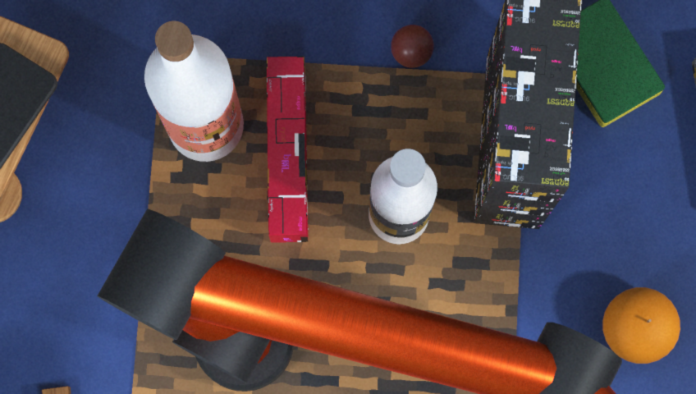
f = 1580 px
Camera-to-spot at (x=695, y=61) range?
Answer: 158 centimeters.
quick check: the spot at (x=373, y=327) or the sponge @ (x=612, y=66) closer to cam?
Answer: The spot at (x=373, y=327).
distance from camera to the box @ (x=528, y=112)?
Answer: 136 centimeters.
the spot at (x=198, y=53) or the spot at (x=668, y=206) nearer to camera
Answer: The spot at (x=198, y=53).
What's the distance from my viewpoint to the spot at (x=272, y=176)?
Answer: 152 centimeters.
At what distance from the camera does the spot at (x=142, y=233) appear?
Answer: 124 centimeters.
